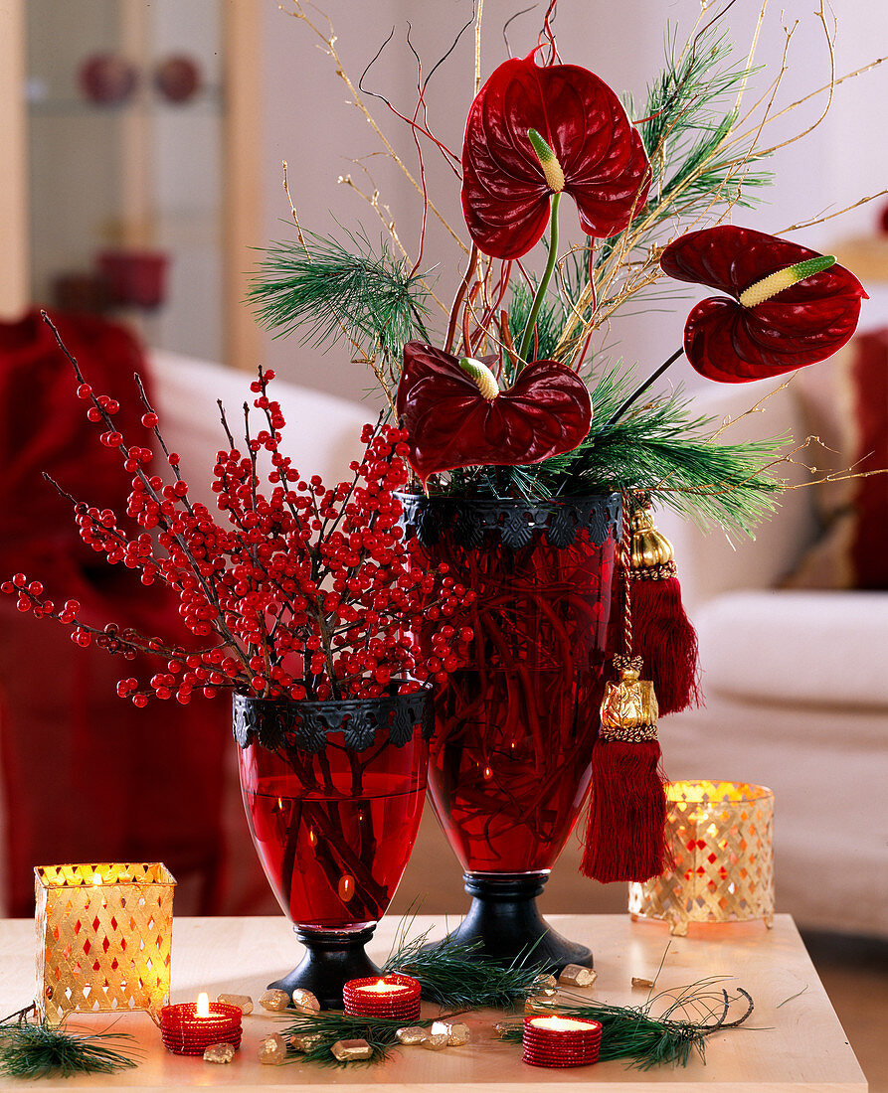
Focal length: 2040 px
**How long is the shorter red glass vase @ (x=332, y=818) in actual size?
A. 0.18 meters
B. 0.26 meters**
A. 0.18 meters

**In this image, is the shorter red glass vase @ (x=332, y=818) narrower than 0.05 meters?
A. Yes
B. No**
B. No

**Of the tall red glass vase @ (x=518, y=699) and the dark red tassel @ (x=625, y=786), name the bigger one.
A. the dark red tassel
B. the tall red glass vase**
B. the tall red glass vase

**How wide is the diamond pattern candle holder @ (x=102, y=938), so I know how far to open the claw?
A. 0.08 meters
B. 0.05 meters**
A. 0.08 meters

**Tell me how wide the gold mosaic candle holder @ (x=713, y=857) is.
A. 0.08 meters
B. 0.15 meters
C. 0.48 meters
D. 0.27 meters**
A. 0.08 meters

**Is the dark red tassel @ (x=625, y=786) more than 0.02 meters in width?
A. Yes
B. No**
A. Yes

